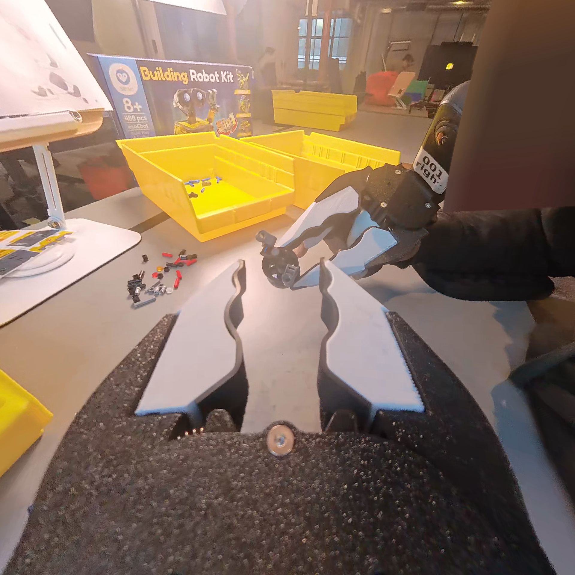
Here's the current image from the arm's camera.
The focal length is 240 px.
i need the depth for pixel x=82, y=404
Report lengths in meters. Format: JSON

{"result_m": 0.20}

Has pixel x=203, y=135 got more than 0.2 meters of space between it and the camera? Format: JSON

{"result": true}

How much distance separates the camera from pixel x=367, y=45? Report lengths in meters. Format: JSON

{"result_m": 4.17}

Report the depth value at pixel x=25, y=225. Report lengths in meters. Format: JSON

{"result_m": 1.63}

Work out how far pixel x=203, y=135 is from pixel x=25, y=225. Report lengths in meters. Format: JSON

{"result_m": 1.90}

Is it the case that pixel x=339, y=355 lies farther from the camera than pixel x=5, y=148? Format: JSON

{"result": false}

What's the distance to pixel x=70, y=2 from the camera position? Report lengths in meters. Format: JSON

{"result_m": 0.41}

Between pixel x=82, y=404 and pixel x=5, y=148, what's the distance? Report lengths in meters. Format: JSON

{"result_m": 0.28}

